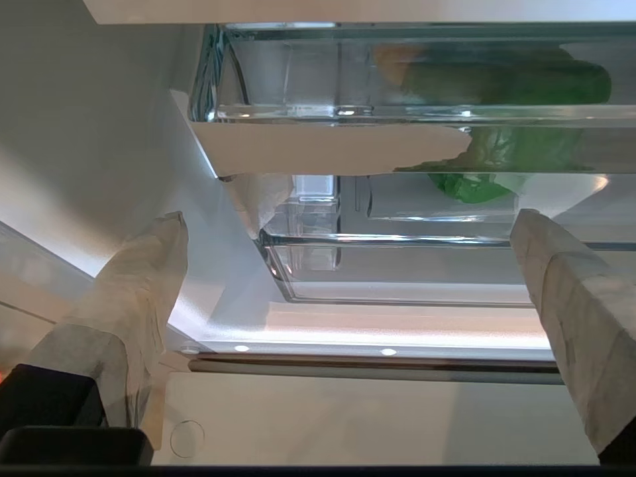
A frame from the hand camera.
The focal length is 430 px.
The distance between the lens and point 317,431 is 25.7 cm.
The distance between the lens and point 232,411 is 26.2 cm.
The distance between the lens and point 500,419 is 25.8 cm.
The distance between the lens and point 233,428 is 25.8 cm.
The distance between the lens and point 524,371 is 27.1 cm.
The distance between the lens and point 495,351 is 26.5 cm.
